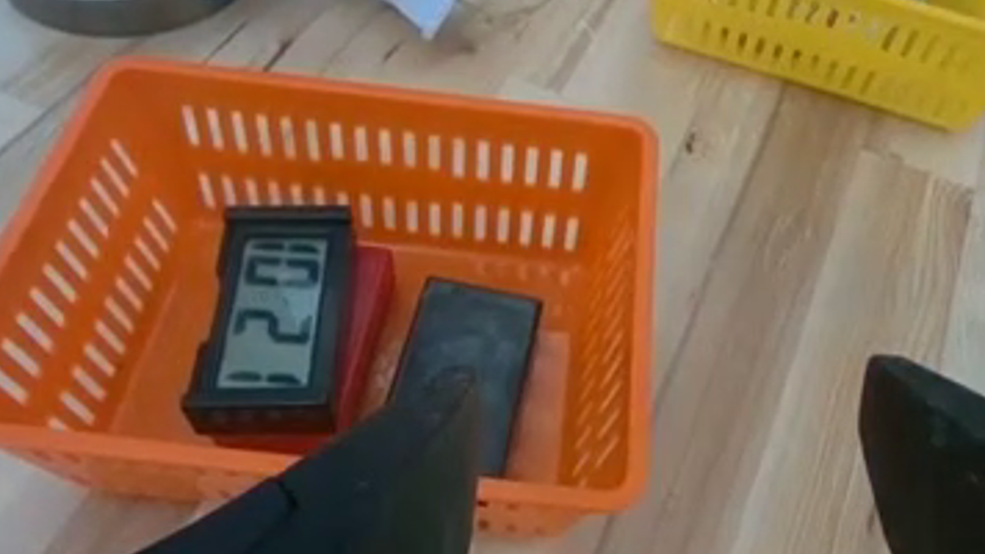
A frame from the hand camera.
Question: Still short of the orange basket @ 493,186 after the jaws advance 0.074 m straight ahead? Answer yes or no.
Answer: Yes.

Question: Side offset from my fingertips to the orange basket @ 493,186?
Answer: 0.043 m to the left.

Question: gripper has to go left to reach the yellow basket @ 911,56? Answer yes or no.
Answer: No.

Question: How far laterally do the gripper fingers have to travel to be aligned with the black digital clock?
Answer: 0.093 m to the left.

Question: By how much should the gripper move forward to bring its tips level with the yellow basket @ 911,56?
Answer: About 0.226 m.

Question: Give the along-axis distance from the fingertip plane to the black digital clock.
Answer: About 0.100 m.

